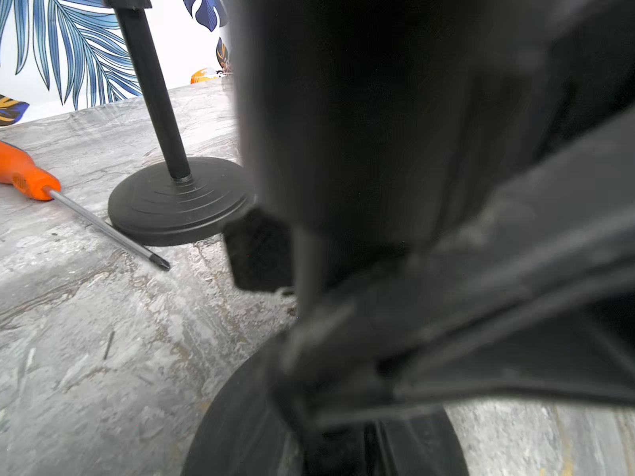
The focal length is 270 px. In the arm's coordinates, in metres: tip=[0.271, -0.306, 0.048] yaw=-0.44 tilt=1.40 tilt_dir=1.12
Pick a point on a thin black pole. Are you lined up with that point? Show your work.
Thin black pole: pixel (131, 17)
Where the gripper would land, going straight down: (331, 423)
Error right in the picture ≈ -0.124 m
Error up in the picture ≈ 0.148 m
Picture right, in the arm's axes = (cos(yaw), sin(yaw)) = (cos(-0.44), sin(-0.44)) = (0.905, -0.426)
Picture up, in the arm's axes = (-sin(yaw), cos(yaw)) = (0.426, 0.905)
Move = error right × picture right + error up × picture up = -0.124 × (0.905, -0.426) + 0.148 × (0.426, 0.905) = (-0.049, 0.187) m
Target = tip + move = (0.271, -0.306) + (-0.049, 0.187) = (0.222, -0.119) m
Distance to move = √((-0.049)² + 0.187²) = 0.193 m
Lined up (within 0.02 m)? 0.193 ≥ 0.02, so no
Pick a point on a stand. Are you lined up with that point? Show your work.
Stand: pixel (173, 204)
Where the gripper would land, going straight down: (331, 423)
Error right in the picture ≈ -0.126 m
Error up in the picture ≈ 0.131 m
Picture right, in the arm's axes = (cos(yaw), sin(yaw)) = (cos(-0.44), sin(-0.44)) = (0.905, -0.426)
Picture up, in the arm's axes = (-sin(yaw), cos(yaw)) = (0.426, 0.905)
Move = error right × picture right + error up × picture up = -0.126 × (0.905, -0.426) + 0.131 × (0.426, 0.905) = (-0.058, 0.172) m
Target = tip + move = (0.271, -0.306) + (-0.058, 0.172) = (0.213, -0.134) m
Distance to move = √((-0.058)² + 0.172²) = 0.182 m
Lined up (within 0.02 m)? 0.182 ≥ 0.02, so no
